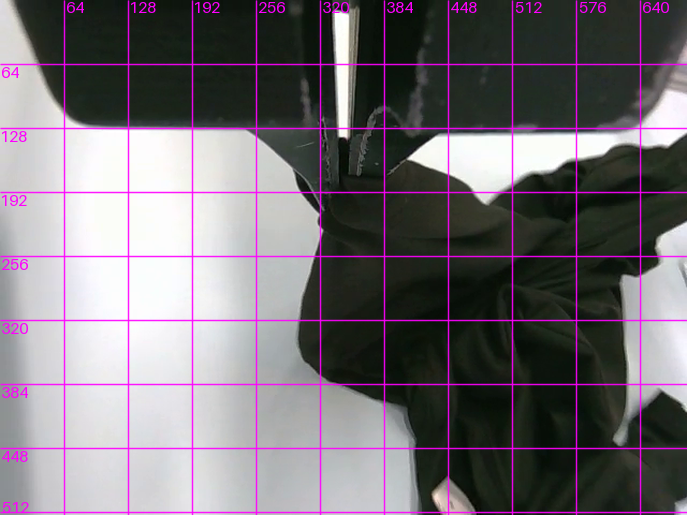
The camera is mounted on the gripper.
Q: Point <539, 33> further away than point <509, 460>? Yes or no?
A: No
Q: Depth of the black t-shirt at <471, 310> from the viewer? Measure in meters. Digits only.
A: 0.291
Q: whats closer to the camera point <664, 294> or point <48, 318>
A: point <48, 318>
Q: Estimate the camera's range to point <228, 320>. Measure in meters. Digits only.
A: 0.272
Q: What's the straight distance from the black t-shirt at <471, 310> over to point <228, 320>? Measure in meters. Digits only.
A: 0.165
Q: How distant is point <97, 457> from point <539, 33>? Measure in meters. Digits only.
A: 0.267
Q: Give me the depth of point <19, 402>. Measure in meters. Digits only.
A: 0.218
